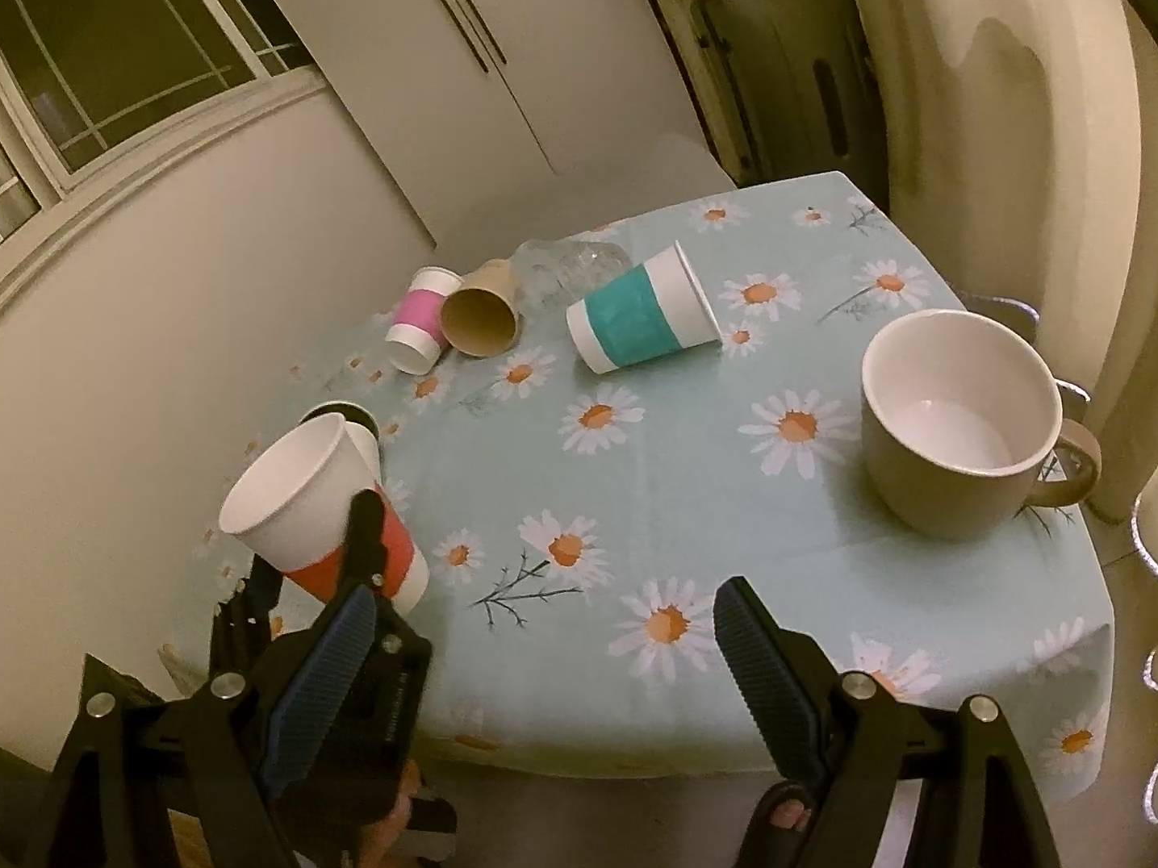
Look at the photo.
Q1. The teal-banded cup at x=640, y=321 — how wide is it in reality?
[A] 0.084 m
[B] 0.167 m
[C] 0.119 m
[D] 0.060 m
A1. D

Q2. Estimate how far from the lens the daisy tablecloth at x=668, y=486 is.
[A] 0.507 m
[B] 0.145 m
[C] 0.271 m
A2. C

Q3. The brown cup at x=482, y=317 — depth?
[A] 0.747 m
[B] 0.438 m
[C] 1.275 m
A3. B

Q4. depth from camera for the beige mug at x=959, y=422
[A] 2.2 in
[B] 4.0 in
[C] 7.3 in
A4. C

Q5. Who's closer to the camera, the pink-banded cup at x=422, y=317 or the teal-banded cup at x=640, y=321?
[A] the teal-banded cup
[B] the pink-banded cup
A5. A

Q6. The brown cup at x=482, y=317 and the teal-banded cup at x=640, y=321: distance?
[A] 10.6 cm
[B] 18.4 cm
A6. B

